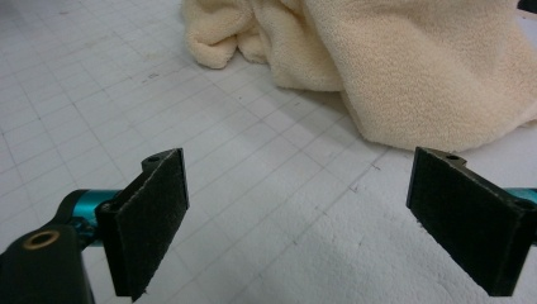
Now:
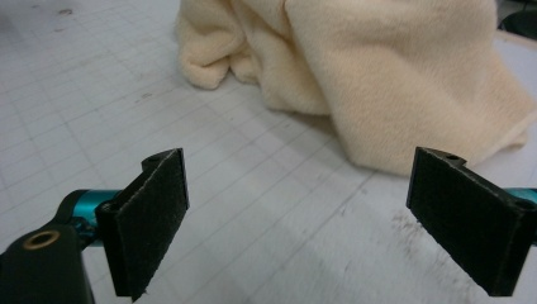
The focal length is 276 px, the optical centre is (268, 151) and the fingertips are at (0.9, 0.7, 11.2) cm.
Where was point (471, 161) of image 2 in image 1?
[490, 136]
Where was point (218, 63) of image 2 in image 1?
[225, 42]
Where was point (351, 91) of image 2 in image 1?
[365, 63]
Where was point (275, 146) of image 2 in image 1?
[285, 124]
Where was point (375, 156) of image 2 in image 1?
[389, 131]
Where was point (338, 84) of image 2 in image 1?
[351, 56]
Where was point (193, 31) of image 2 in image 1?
[199, 9]
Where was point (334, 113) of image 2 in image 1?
[347, 87]
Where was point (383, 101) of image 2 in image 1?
[398, 74]
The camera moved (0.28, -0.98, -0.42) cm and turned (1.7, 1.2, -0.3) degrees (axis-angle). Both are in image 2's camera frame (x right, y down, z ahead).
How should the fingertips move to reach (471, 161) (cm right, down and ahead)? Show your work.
Match in image 1: (490, 136)
Lens distortion: small
With the camera's turn undone = (490, 136) rotated by (-1.7, -1.2, 0.3) degrees = (480, 146)
Disparity in y = 146 - 161 = -15 px
Pixels from centre = 146 - 151 = -5 px
Depth = (focal length · move down - pixels from centre · move ahead) / disparity = (276 · (-0.98) - (-5) · (-0.42)) / (-15) = (-270.48 - 2.1) / (-15) = -272.58 / (-15) = 18.2 cm
Right of the camera ≈ 13.6 cm
Down from the camera ≈ 0.7 cm
From the fingertips = (right, down, depth) - fingertips = (13.6, 0.7, 18.2) - (0.9, 0.7, 11.2) = (12.7, 0.0, 7.0) cm
Would the fingertips close on that exact spot? no
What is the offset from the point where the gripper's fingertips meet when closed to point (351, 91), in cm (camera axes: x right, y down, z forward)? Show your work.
Match in image 1: (365, 63)
Lens distortion: small
With the camera's turn undone = (365, 63) rotated by (-1.7, -1.2, 0.3) degrees = (358, 73)
Disparity in y = 73 - 91 = -18 px
Pixels from centre = 73 - 151 = -78 px
Depth = (focal length · move down - pixels from centre · move ahead) / disparity = (276 · (-0.98) - (-78) · (-0.42)) / (-18) = (-270.48 - 32.76) / (-18) = -303.24 / (-18) = 16.8 cm
Right of the camera = (x - centre x) · depth / focal length = (351 - 268) · 16.8 / 276 = 5.1 cm
Down from the camera = (y - centre y) · depth / focal length = (91 - 151) · 16.8 / 276 = -3.7 cm
From the fingertips = (right, down, depth) - fingertips = (5.1, -3.7, 16.8) - (0.9, 0.7, 11.2) = (4.2, -4.4, 5.6) cm
Would the fingertips close on that exact spot? no
